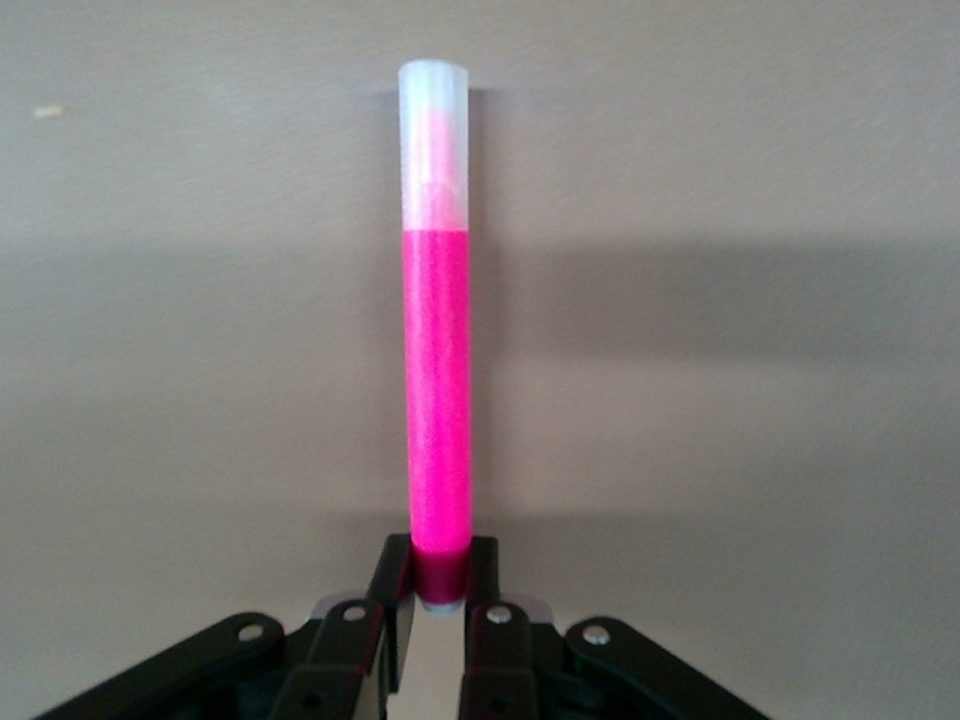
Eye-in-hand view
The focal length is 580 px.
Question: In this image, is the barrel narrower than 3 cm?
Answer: Yes

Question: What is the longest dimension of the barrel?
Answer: About 9.0 cm

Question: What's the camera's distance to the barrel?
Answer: About 13.4 cm

